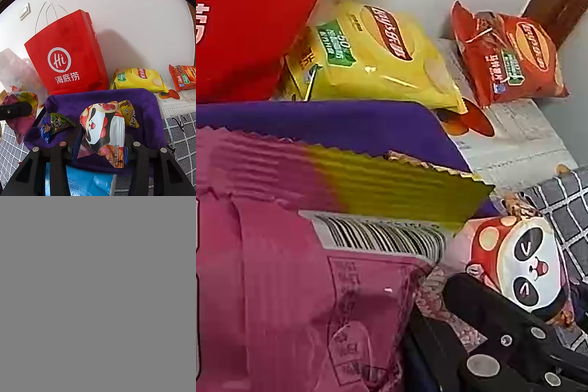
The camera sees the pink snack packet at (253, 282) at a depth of 7.6 centimetres.
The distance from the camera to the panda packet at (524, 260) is 20.0 centimetres.
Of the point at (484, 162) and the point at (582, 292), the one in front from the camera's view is the point at (582, 292).
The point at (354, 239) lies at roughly 8.9 centimetres from the camera.
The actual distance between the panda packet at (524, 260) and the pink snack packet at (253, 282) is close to 15.1 centimetres.
